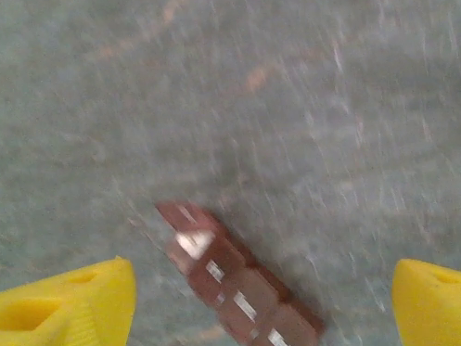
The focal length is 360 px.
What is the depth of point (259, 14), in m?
0.276
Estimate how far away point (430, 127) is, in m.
0.211
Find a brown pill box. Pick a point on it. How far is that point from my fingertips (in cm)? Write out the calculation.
Where the fingertips would meet: pixel (264, 277), depth ≈ 9.3 cm
Brown pill box: pixel (253, 291), depth ≈ 21.4 cm
Ahead = object depth − fingertip depth = 21.4 − 9.3 = 12.1 cm
Right of the fingertips ≈ -0.6 cm
Down from the fingertips ≈ 5.4 cm
Distance = √(ahead² + right² + down²) = √(12.1² + (-0.6)² + 5.4²) = 13.3 cm
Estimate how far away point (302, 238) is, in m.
0.231
